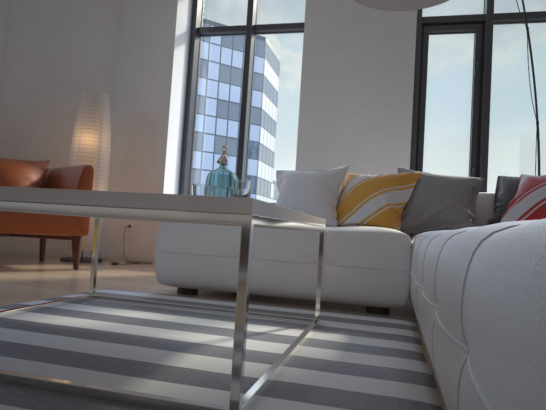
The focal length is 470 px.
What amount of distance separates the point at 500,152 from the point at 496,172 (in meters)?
0.19

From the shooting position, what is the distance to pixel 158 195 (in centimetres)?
99

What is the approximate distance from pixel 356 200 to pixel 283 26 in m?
2.65

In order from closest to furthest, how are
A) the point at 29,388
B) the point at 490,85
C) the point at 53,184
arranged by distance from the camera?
the point at 29,388 < the point at 53,184 < the point at 490,85

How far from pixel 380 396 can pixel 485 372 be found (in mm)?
711

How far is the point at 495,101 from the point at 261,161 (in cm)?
229

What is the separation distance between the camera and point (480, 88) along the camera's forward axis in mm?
4389

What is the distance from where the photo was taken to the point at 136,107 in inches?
187

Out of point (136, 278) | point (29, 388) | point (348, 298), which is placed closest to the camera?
point (29, 388)

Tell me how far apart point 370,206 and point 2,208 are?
85.5 inches

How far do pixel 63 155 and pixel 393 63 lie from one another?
321cm

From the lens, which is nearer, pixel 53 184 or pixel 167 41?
pixel 53 184

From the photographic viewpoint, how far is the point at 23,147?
4.40m

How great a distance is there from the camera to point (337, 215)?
3015 mm

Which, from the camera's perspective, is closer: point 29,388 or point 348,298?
point 29,388

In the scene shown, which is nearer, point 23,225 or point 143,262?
point 23,225

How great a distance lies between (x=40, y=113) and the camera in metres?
4.48

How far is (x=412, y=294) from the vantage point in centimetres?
194

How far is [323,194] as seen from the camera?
303cm

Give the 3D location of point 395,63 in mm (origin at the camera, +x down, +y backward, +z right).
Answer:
(-1240, -4157, 1076)

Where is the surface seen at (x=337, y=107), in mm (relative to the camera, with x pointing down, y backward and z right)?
(-876, -4256, 578)

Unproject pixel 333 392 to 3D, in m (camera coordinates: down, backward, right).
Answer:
(0.44, -1.11, 0.14)

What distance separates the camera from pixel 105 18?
4802 mm
